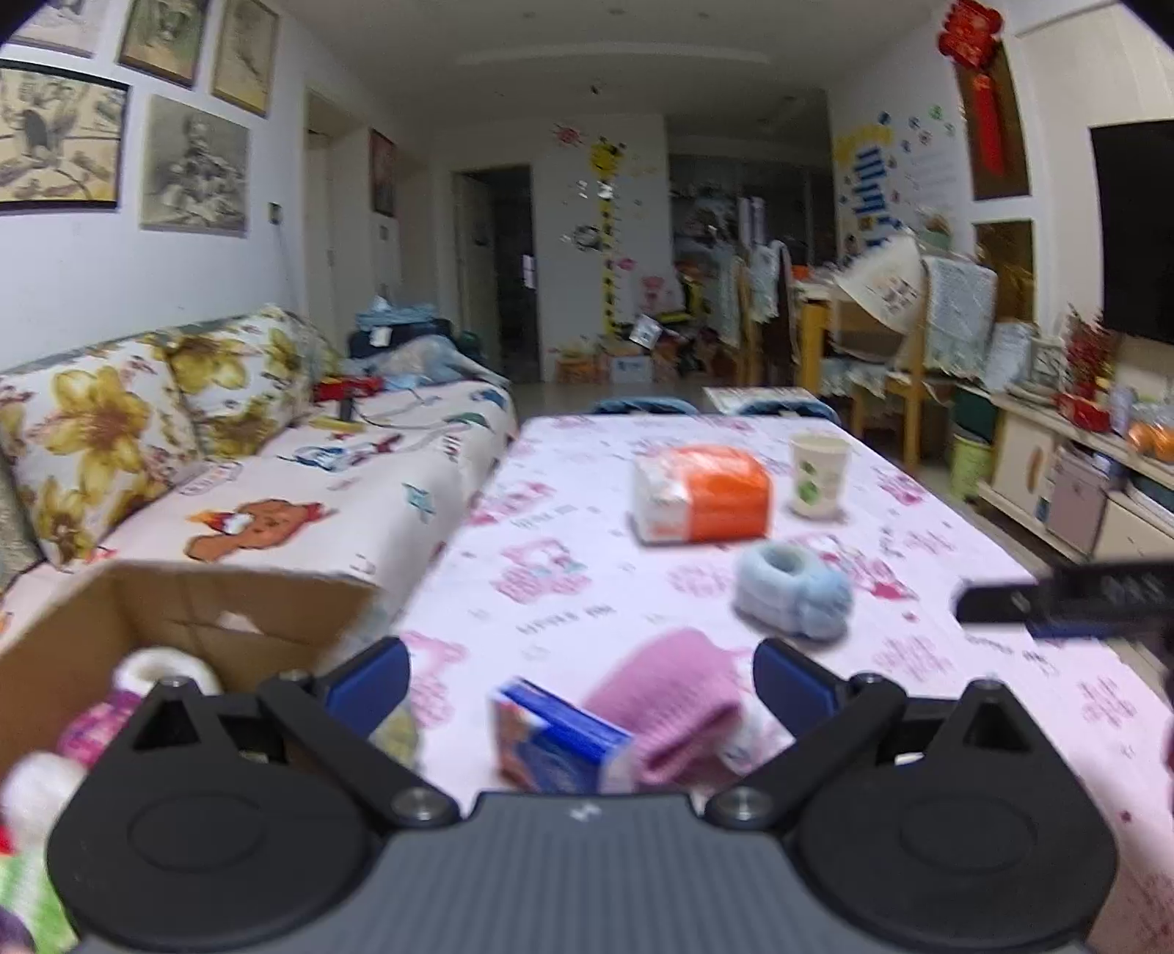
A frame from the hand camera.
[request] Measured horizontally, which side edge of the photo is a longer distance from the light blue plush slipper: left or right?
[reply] left
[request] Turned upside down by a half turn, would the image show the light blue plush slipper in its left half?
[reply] yes
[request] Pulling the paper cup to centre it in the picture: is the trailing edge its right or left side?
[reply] right
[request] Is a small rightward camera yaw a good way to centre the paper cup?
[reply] yes
